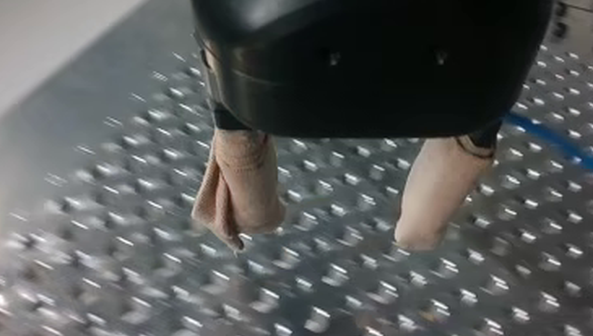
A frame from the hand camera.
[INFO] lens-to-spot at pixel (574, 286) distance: 19.3 centimetres
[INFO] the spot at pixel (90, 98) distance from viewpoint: 24.9 centimetres
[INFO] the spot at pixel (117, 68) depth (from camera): 26.7 centimetres
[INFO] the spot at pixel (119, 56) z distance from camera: 27.5 centimetres
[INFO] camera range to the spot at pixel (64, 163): 21.8 centimetres
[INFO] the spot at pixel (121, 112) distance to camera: 24.4 centimetres
